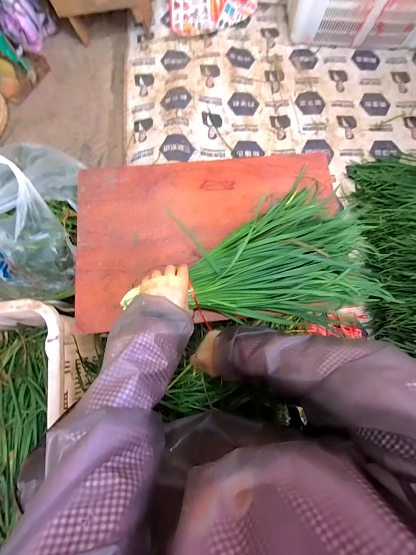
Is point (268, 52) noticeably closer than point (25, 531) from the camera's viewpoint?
No

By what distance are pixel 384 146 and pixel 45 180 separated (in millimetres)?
1156

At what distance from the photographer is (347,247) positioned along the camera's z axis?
500 mm

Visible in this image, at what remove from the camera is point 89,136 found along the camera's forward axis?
103.6cm

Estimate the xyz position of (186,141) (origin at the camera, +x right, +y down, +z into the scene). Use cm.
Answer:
(-7.8, -49.2, 93.6)

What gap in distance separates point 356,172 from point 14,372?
1.270m

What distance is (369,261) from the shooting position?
2.860 feet

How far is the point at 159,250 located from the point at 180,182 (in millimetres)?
171

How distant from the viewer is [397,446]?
245 mm

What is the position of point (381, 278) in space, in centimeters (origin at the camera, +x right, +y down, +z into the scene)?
(56.2, 0.2, 83.7)

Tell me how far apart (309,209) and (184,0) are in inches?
46.86

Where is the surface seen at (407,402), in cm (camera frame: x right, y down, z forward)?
(19.3, 12.1, 25.0)

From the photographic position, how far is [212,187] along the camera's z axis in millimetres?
601

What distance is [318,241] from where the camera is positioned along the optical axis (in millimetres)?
526

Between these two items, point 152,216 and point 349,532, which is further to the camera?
point 152,216

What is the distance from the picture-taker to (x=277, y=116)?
1.016m

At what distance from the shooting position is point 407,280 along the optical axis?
771mm

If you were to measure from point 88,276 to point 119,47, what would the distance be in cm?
107.4

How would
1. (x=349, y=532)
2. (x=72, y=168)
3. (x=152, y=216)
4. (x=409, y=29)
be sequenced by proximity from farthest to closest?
(x=409, y=29) → (x=72, y=168) → (x=152, y=216) → (x=349, y=532)

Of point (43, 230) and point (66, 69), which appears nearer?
point (43, 230)

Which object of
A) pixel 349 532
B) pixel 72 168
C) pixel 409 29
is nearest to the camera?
pixel 349 532

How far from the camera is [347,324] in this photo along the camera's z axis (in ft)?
2.778

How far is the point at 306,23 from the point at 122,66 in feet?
2.405
